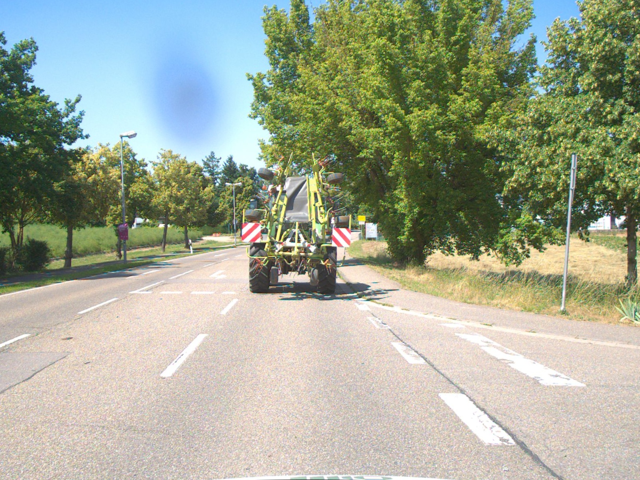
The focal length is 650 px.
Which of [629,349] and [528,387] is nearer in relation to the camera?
[528,387]

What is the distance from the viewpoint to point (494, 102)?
27.5 meters

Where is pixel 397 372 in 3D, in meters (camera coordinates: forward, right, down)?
(7.09, 0.84, 1.38)

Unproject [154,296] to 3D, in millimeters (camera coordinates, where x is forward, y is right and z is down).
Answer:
(15409, -3973, 1295)

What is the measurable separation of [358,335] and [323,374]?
2.94 m

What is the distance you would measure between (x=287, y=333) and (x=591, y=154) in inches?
412

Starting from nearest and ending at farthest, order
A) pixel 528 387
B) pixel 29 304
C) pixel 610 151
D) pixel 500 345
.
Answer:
1. pixel 528 387
2. pixel 500 345
3. pixel 29 304
4. pixel 610 151

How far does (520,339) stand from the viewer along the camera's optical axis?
10.3 meters

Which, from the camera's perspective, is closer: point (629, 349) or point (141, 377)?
point (141, 377)

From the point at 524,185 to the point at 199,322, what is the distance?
11631mm

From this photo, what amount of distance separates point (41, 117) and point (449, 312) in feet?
65.9

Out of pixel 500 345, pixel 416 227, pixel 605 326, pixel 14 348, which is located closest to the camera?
pixel 14 348

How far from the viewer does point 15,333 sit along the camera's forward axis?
9.86m

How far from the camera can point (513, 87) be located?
88.2ft

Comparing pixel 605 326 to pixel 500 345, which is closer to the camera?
pixel 500 345

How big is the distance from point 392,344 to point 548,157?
38.5 feet

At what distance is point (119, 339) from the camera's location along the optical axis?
9215 millimetres

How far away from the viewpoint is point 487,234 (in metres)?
26.2

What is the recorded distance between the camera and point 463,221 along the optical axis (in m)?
27.4

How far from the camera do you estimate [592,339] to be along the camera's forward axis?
10.5 metres

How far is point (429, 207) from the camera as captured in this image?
2643cm

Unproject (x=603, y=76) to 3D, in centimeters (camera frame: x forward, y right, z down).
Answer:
(1771, 770, -425)

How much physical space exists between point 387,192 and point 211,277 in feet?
30.3
